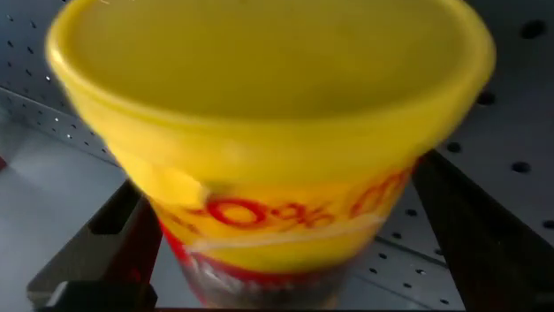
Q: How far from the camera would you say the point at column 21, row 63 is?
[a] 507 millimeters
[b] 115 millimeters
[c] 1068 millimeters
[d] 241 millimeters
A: [d] 241 millimeters
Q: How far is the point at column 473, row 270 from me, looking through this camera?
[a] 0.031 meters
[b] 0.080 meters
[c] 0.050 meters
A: [b] 0.080 meters
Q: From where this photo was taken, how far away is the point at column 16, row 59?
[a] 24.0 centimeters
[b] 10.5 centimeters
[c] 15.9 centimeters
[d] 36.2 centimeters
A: [a] 24.0 centimeters
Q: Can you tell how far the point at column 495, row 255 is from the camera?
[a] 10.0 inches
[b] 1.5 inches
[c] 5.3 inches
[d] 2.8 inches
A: [d] 2.8 inches
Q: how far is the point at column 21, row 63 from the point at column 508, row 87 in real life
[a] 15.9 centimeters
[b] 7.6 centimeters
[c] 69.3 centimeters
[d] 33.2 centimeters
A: [d] 33.2 centimeters
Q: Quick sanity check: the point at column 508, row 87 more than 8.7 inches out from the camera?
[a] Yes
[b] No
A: [b] No
